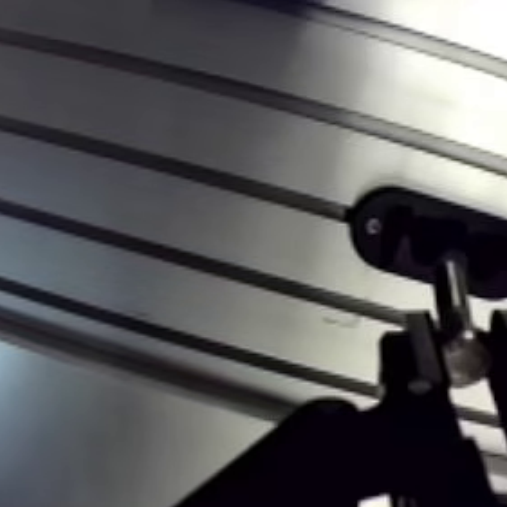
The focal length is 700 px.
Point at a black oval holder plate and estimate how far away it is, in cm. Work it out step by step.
Pixel: (412, 230)
Edges: (428, 282), (452, 204)
Size in the image = sqrt((452 - 428)^2 + (282 - 204)^2) = 82 px
Actual size ≈ 4.3 cm
Depth = focal length * actual size / size in the image = 700 * 4.3 / 82 = 36.7 cm
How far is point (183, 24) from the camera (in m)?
0.34
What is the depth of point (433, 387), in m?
0.14
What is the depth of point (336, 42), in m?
0.34
